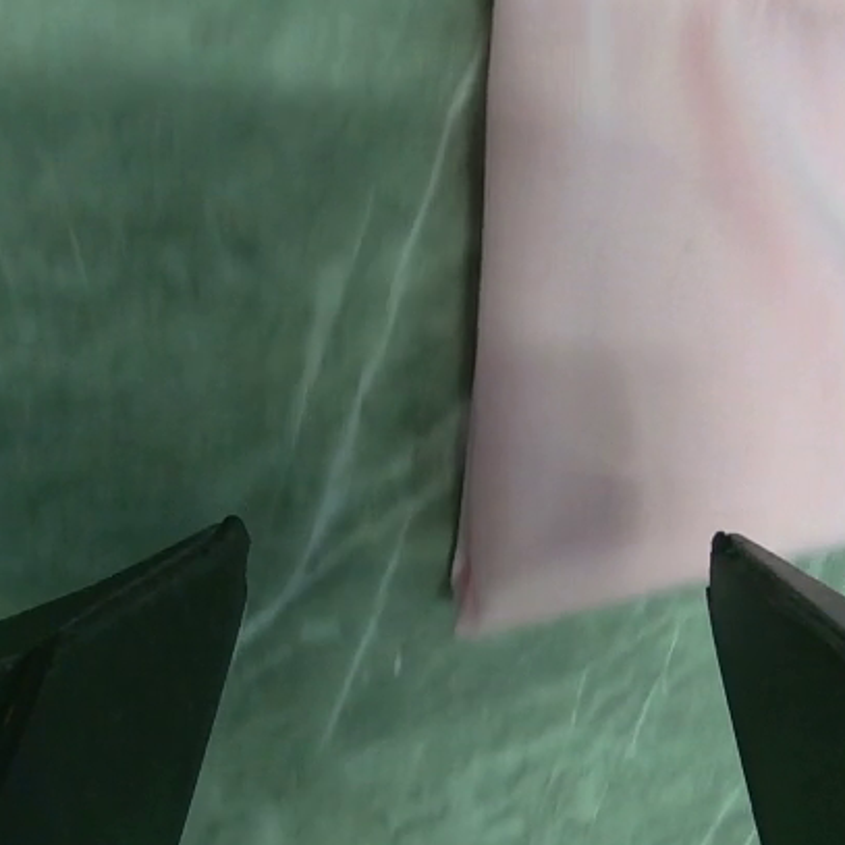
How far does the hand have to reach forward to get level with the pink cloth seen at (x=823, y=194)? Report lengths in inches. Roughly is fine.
4 in

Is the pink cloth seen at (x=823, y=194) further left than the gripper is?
no

